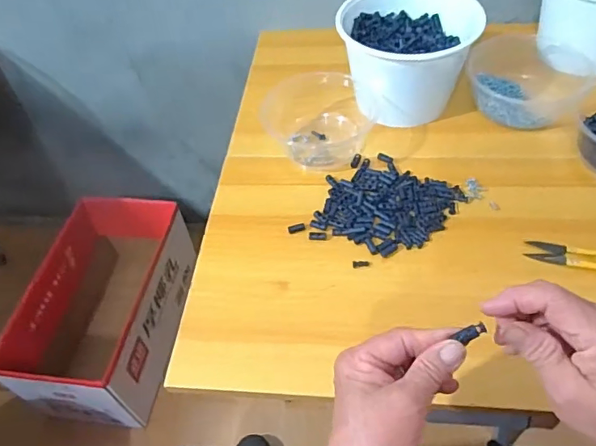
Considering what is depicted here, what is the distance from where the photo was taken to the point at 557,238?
484 mm

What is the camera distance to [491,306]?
0.299 meters

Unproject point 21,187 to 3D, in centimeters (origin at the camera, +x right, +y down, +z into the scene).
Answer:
(-70.1, -8.9, 126.2)

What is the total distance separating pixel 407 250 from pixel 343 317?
0.321 feet

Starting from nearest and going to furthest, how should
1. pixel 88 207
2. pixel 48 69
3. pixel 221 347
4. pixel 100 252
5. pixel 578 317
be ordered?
pixel 578 317
pixel 221 347
pixel 48 69
pixel 88 207
pixel 100 252

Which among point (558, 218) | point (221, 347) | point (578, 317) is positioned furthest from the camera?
point (558, 218)

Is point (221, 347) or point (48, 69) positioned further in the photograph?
point (48, 69)

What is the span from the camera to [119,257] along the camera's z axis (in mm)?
1134

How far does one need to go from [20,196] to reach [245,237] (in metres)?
1.007

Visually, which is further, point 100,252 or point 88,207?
point 100,252

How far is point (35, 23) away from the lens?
803mm

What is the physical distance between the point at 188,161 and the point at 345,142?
20.91 inches

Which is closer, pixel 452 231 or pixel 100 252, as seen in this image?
pixel 452 231

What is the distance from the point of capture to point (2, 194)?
1.249 meters

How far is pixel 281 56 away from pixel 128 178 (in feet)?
1.700

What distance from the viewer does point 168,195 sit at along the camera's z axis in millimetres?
1122

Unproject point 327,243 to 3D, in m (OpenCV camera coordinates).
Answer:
(0.030, 0.021, 0.507)

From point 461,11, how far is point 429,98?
0.356ft

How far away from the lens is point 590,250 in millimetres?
472

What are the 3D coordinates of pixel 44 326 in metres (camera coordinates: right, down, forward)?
(-0.457, 0.188, 0.894)

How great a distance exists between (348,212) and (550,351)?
275 mm

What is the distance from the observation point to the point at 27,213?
131.1cm

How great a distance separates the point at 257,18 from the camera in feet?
2.558
